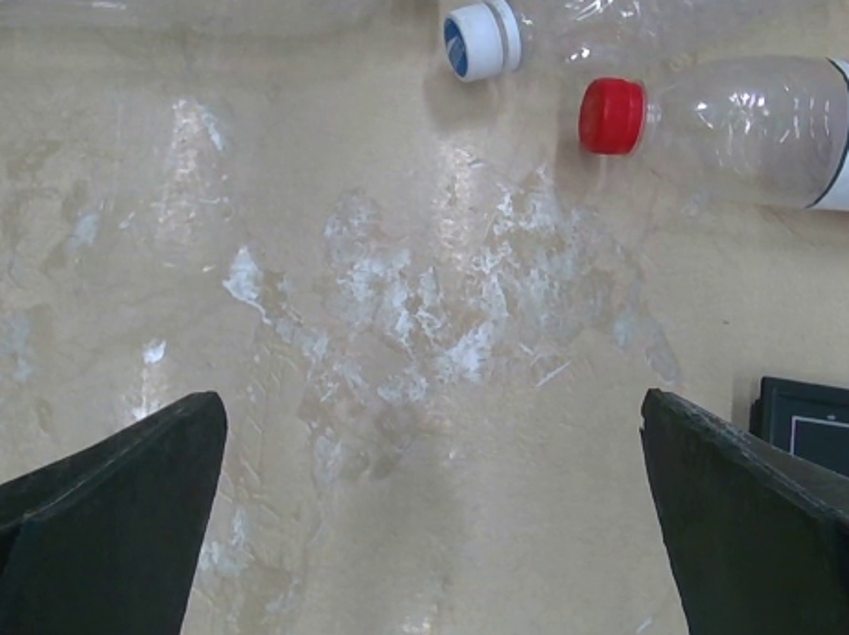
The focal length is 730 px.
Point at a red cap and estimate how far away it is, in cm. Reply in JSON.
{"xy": [610, 116], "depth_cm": 29.8}
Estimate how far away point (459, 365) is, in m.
0.315
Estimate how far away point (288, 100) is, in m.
0.323
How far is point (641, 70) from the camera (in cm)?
32.6
